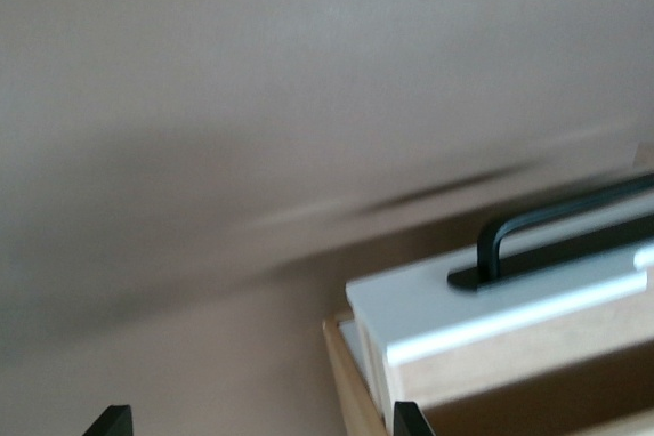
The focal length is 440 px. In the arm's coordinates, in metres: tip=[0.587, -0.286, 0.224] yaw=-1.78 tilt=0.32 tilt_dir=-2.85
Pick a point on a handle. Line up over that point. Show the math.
Handle: pixel (484, 274)
Where the gripper would land: (238, 222)
Error right in the picture ≈ 0.133 m
Error up in the picture ≈ 0.009 m (measured in the arm's xy plane; from this camera angle, the point appears below the landing spot)
Picture right, in the arm's axes = (cos(yaw), sin(yaw)) = (cos(-1.78), sin(-1.78)) = (-0.208, -0.978)
Picture up, in the arm's axes = (-sin(yaw), cos(yaw)) = (0.978, -0.208)
Move = error right × picture right + error up × picture up = 0.133 × (-0.208, -0.978) + 0.009 × (0.978, -0.208) = (-0.019, -0.132) m
New position = tip + move = (0.587, -0.286) + (-0.019, -0.132) = (0.568, -0.418) m
Distance to move = √((-0.019)² + (-0.132)²) = 0.133 m
Already lined up (within 0.02 m)? 0.133 ≥ 0.02, so no
